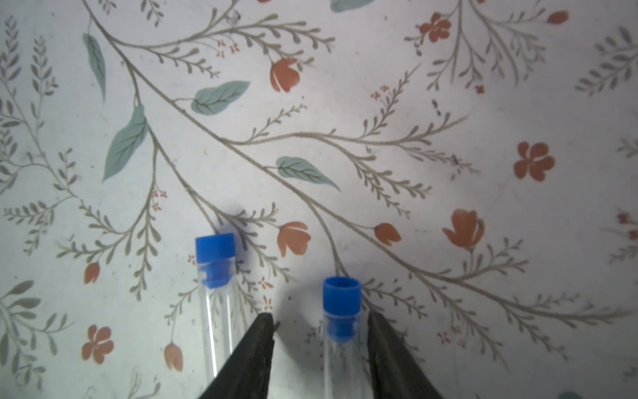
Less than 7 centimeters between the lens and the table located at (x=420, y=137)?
no
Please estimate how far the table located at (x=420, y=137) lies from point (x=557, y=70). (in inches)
It comes to 2.5 inches.
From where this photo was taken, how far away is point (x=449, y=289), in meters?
I'd estimate 0.097 meters.
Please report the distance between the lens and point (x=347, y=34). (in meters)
Close to 0.111 meters.
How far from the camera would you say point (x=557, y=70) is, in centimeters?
Around 10.0 centimeters.
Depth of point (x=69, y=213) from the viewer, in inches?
The camera is 4.7 inches from point (x=69, y=213).
